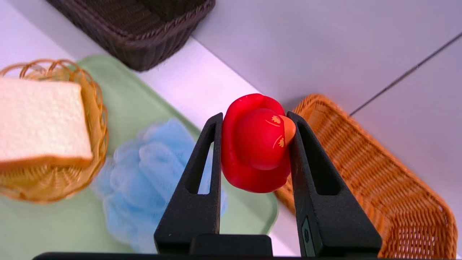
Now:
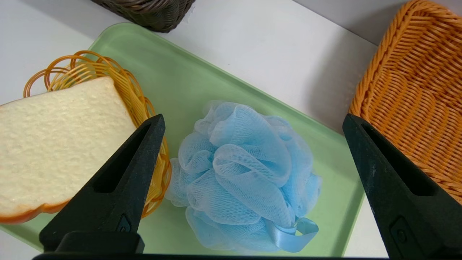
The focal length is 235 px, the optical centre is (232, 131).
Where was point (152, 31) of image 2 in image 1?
[128, 68]
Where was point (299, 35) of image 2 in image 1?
hidden
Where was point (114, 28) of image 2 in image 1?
[97, 57]
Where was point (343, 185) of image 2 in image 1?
[254, 223]
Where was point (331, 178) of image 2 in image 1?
[244, 214]
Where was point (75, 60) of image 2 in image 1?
[56, 65]
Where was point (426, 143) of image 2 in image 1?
hidden
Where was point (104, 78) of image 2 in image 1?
[74, 84]
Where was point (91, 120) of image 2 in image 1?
[49, 109]
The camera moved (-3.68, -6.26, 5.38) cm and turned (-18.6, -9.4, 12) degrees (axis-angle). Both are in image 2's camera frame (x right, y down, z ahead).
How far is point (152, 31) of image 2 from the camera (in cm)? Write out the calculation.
In image 1: (128, 68)
Lens distortion: small
Without the rotation = (128, 68) rotated by (18.6, 9.4, -12) degrees = (141, 5)
Disparity in y = 5 - 31 = -26 px
Pixels from centre = 5 - 131 = -126 px
Depth = (focal length * move down - pixels from centre * move ahead) / disparity = (235 * (-6.26) - (-126) * 5.38) / (-26) = (-1471.1 - (-677.88)) / (-26) = -793.22 / (-26) = 30.5 cm
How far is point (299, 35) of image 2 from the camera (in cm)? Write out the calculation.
In image 1: hidden, so can't triangulate
Depth by eye ≈ 34.1 cm
